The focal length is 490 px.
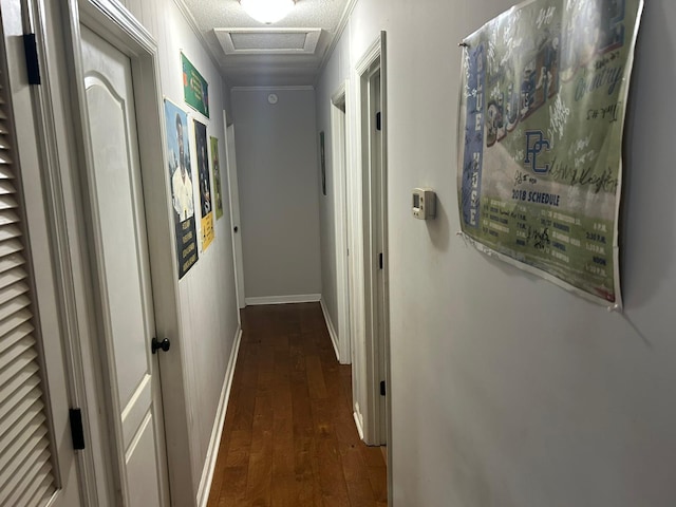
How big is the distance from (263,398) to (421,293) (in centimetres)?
213

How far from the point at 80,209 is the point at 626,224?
108cm

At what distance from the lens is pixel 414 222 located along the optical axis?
1.60 metres

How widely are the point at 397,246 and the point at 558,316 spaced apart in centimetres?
105

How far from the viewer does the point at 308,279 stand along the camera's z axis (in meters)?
5.51

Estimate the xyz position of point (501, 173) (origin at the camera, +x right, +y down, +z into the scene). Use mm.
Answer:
(316, -154, 944)

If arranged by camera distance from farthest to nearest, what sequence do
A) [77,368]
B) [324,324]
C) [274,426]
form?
[324,324] → [274,426] → [77,368]

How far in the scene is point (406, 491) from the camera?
1879 mm

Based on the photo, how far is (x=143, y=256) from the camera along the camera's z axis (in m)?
1.74

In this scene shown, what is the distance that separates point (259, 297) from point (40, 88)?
4616mm

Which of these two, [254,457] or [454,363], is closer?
[454,363]

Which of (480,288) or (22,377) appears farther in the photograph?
(480,288)

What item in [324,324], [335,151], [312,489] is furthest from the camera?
[324,324]

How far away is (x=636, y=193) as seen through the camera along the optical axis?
2.01 feet

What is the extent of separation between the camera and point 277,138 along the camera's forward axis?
5.16m

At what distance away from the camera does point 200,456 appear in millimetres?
2262

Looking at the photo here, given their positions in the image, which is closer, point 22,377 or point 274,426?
point 22,377

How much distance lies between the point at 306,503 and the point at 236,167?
3608mm

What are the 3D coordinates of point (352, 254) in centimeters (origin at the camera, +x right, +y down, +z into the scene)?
(9, 0, 297)

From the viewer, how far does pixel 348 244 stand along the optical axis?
3.30 meters

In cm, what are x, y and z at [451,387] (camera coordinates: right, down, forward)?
(31, 36, 133)

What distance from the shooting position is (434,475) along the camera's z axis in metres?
1.51

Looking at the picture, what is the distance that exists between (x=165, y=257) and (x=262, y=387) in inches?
75.9
